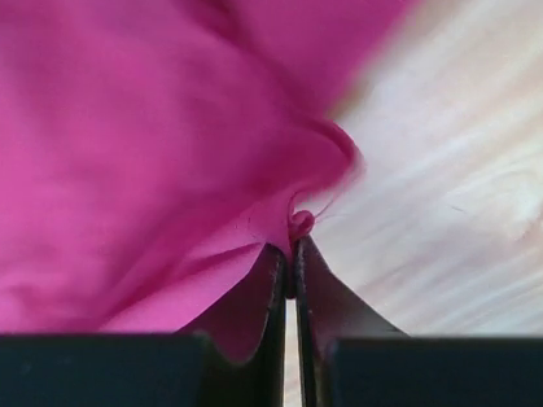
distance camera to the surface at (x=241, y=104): 175mm
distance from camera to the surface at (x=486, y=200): 190mm
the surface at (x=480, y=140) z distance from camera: 172mm
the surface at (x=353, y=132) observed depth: 181mm
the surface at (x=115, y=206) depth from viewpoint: 224mm
